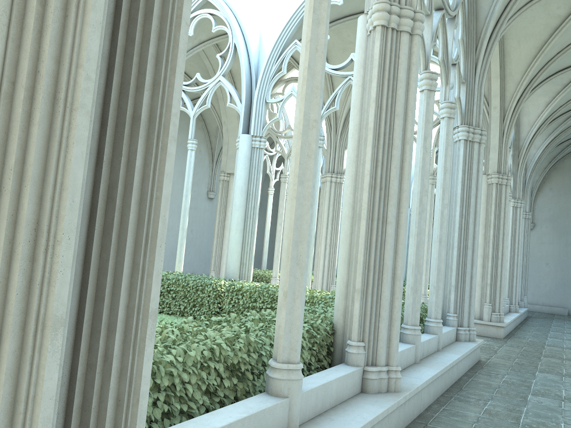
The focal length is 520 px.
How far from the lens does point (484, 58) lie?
9.27 metres

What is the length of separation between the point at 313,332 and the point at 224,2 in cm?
976

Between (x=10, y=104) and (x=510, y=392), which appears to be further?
(x=510, y=392)

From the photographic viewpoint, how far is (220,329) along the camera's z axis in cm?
411

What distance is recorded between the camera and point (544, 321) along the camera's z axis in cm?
1872

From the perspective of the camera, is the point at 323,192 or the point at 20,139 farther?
the point at 323,192

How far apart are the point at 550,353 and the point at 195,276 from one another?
7.62 m

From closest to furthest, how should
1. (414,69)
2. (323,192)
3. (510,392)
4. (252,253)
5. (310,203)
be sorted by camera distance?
(310,203)
(414,69)
(510,392)
(252,253)
(323,192)

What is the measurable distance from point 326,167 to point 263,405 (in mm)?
12725

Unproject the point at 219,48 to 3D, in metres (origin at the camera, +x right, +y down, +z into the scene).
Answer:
(-2.03, -5.07, 15.79)

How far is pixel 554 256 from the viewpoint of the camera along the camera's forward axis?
23684mm

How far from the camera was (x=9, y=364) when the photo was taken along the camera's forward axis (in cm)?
151

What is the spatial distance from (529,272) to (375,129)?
72.8 feet

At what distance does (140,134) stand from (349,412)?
299 centimetres

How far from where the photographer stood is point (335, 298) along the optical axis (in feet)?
16.9

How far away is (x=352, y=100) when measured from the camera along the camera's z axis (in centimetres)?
531

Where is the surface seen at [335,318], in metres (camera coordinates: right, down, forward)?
(0.49, 1.04, 5.12)

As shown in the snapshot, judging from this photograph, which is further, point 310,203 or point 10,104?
point 310,203

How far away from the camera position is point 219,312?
10.2 m

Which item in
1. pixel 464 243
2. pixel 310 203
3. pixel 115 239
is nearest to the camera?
pixel 115 239

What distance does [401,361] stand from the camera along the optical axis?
5.85 m

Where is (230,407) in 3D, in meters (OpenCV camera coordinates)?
(-0.33, 1.17, 3.15)

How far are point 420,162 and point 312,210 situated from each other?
11.1 ft
